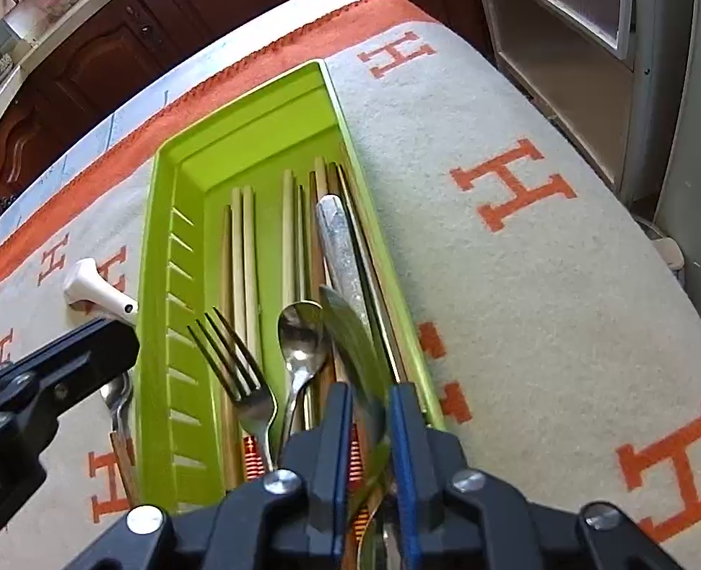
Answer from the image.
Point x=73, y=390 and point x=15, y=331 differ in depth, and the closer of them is point x=73, y=390.
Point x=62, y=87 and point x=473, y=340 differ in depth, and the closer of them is point x=473, y=340.
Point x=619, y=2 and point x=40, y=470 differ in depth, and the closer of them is point x=40, y=470.
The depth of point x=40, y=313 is 318 mm.
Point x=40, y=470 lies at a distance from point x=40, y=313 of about 306 mm.
